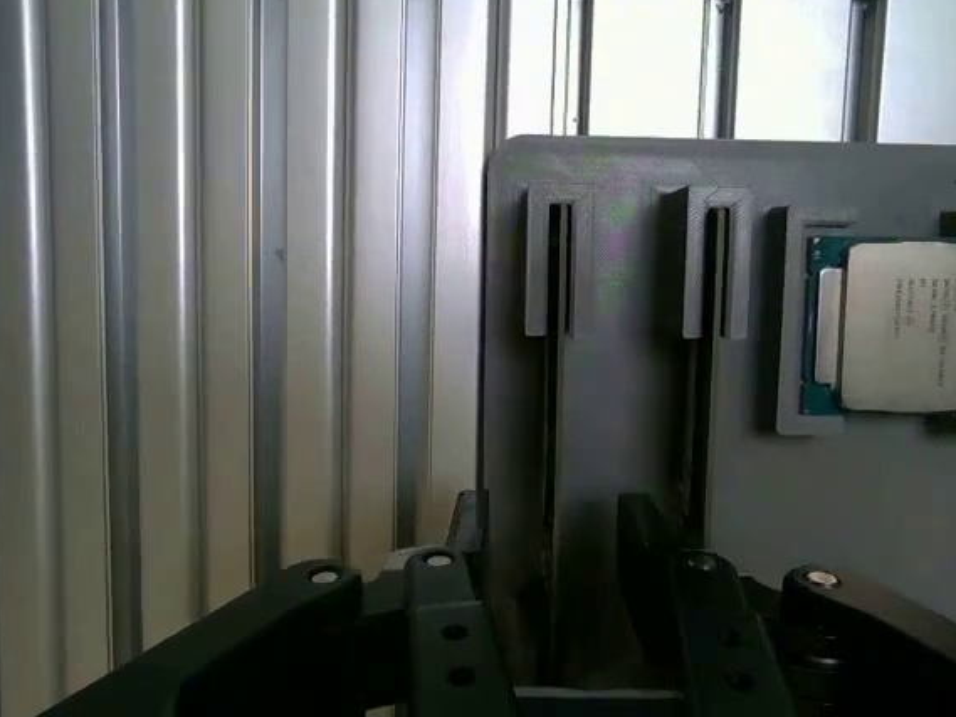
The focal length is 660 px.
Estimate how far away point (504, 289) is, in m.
0.18
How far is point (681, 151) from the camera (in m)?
0.17
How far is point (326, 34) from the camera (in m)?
0.17
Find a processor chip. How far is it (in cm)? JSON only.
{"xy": [918, 304], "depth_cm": 16.0}
